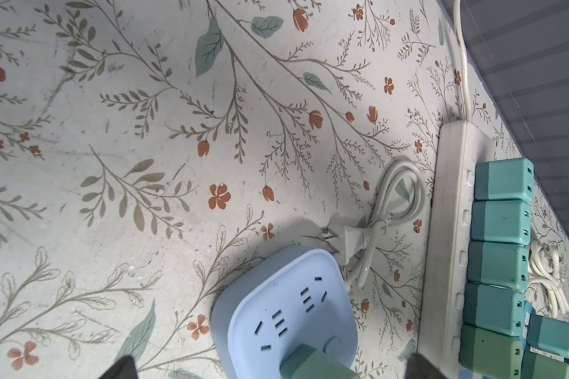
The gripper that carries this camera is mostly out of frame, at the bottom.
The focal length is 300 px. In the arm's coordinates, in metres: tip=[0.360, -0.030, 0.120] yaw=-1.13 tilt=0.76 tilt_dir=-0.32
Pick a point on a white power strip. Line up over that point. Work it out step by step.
White power strip: at (464, 144)
Spot straight below the gripper: (170, 299)
Gap right in the image ~ 0.308 m
Gap up in the image ~ 0.123 m
Image right, in the arm's axes = (cos(yaw), sin(yaw)) = (cos(-1.13), sin(-1.13)) = (0.427, -0.904)
Image up, in the arm's axes = (-sin(yaw), cos(yaw)) = (0.904, 0.427)
Move = gap right * image right + gap up * image up = 0.308 * (0.427, -0.904) + 0.123 * (0.904, 0.427) = (0.243, -0.226) m
Goal = tip + move = (0.360, -0.030) + (0.243, -0.226) = (0.603, -0.256) m
Length of the move = sqrt(0.243**2 + (-0.226)**2) = 0.332 m
Lined up before the move (within 0.02 m)? 0.332 >= 0.02, so no
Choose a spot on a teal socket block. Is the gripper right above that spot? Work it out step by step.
Teal socket block: at (503, 177)
Spot straight below the gripper: (170, 299)
Gap right in the image ~ 0.329 m
Gap up in the image ~ 0.087 m
Image right, in the arm's axes = (cos(yaw), sin(yaw)) = (cos(-1.13), sin(-1.13)) = (0.427, -0.904)
Image up, in the arm's axes = (-sin(yaw), cos(yaw)) = (0.904, 0.427)
Move = gap right * image right + gap up * image up = 0.329 * (0.427, -0.904) + 0.087 * (0.904, 0.427) = (0.219, -0.260) m
Goal = tip + move = (0.360, -0.030) + (0.219, -0.260) = (0.579, -0.290) m
Length of the move = sqrt(0.219**2 + (-0.260)**2) = 0.340 m
Lined up (within 0.02 m)? 0.340 >= 0.02, so no
